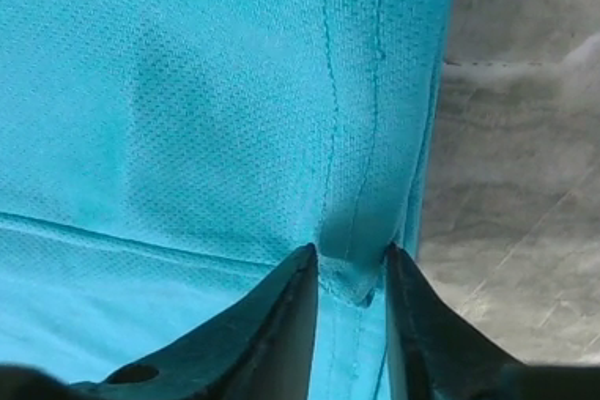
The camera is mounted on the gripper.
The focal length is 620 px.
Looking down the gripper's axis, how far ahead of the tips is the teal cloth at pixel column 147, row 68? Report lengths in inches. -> It's 0.5 in.
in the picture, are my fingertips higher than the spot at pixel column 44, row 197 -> No.
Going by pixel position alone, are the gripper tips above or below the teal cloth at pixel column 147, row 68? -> In the 2D image, the gripper tips are below the teal cloth at pixel column 147, row 68.
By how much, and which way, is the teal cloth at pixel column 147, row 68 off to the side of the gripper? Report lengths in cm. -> That's 3.9 cm to the left.
